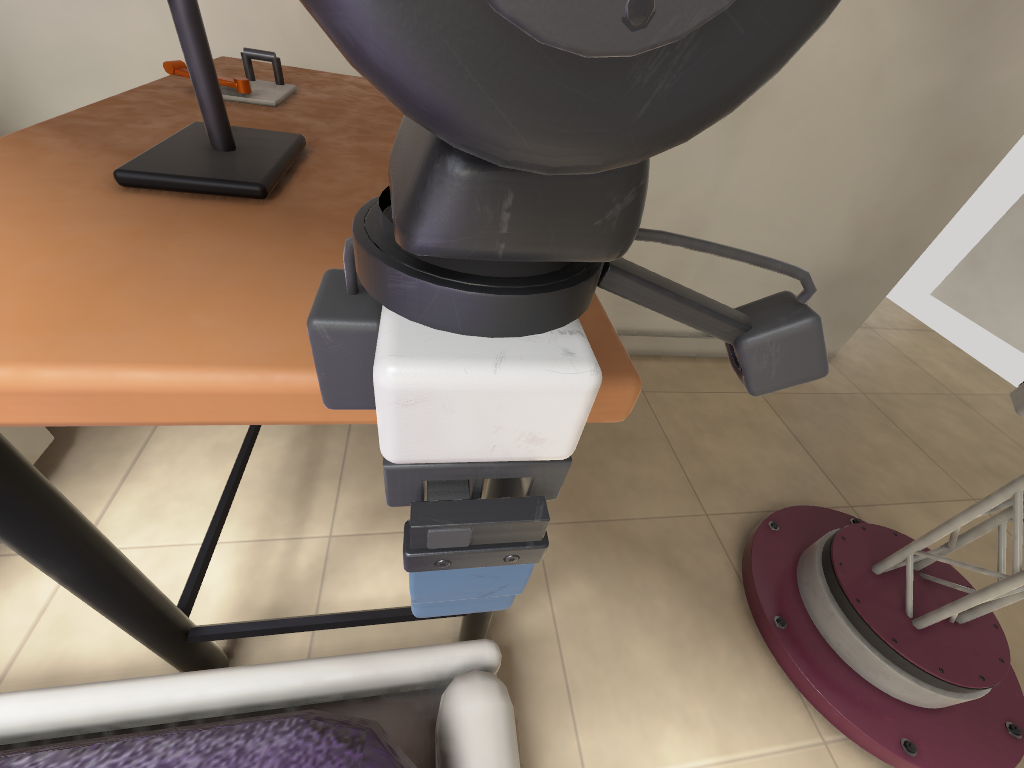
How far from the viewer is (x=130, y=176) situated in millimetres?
361

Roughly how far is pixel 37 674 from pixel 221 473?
428mm

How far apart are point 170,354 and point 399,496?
198 millimetres

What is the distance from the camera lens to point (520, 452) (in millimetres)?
113

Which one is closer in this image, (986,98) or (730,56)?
(730,56)

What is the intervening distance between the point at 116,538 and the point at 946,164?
243.5cm

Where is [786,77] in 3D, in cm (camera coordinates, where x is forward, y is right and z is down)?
(108.3, 70.4, -78.6)

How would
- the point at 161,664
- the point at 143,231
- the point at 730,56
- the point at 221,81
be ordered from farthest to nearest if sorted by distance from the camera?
1. the point at 161,664
2. the point at 221,81
3. the point at 143,231
4. the point at 730,56

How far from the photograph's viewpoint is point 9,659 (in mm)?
721

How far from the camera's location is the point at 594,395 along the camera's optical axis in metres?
0.103

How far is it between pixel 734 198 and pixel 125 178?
1425 millimetres

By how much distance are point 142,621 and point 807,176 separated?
180.4 centimetres

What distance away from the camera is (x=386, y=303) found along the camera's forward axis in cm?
10.3

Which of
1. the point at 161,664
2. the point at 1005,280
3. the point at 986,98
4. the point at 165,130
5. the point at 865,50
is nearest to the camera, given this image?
the point at 165,130

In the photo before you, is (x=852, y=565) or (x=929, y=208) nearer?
(x=852, y=565)

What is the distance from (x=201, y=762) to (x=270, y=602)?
2.267ft

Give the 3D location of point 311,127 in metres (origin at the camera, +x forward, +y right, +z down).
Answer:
(0.580, -0.275, -0.352)

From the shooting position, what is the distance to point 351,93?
0.769 meters

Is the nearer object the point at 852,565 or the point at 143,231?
the point at 143,231

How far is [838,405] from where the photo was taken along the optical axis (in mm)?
1607

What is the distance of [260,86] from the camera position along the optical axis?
67.3 centimetres

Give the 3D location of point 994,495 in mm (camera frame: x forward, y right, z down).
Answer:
(721, 824, 190)

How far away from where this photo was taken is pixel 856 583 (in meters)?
0.886
